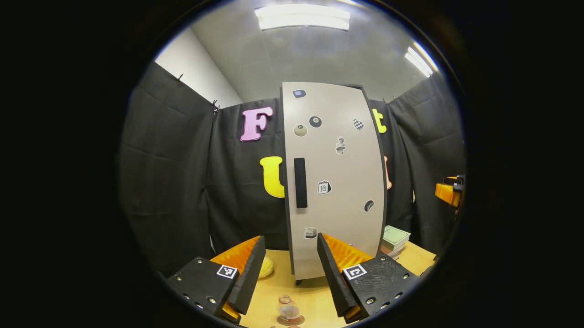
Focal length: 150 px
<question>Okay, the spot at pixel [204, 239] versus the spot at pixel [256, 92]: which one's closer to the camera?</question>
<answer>The spot at pixel [204, 239].</answer>
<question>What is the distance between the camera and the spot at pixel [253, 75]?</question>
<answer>Approx. 213cm.</answer>
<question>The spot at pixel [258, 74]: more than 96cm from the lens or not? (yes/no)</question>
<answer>Yes.</answer>
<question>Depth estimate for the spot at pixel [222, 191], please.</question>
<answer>Approx. 100cm.</answer>
